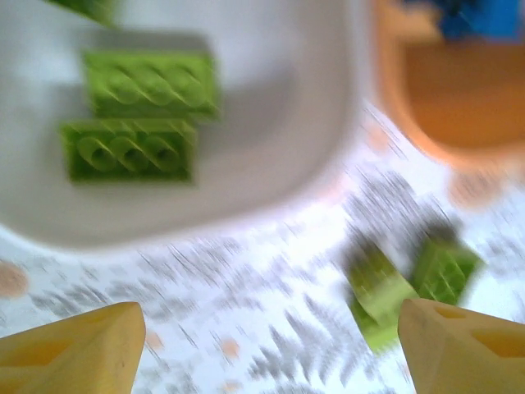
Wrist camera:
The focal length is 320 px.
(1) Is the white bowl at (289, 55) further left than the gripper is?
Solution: No
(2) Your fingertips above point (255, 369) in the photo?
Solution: Yes
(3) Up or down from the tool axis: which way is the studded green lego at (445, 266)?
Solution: Down
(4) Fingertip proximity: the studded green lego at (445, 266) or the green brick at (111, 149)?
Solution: The green brick
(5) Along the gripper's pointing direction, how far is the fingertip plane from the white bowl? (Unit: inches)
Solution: 4.5 in
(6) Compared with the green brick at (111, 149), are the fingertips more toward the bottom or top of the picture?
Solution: Bottom
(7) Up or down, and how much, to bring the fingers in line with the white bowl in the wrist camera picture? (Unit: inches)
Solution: Up 2.6 in
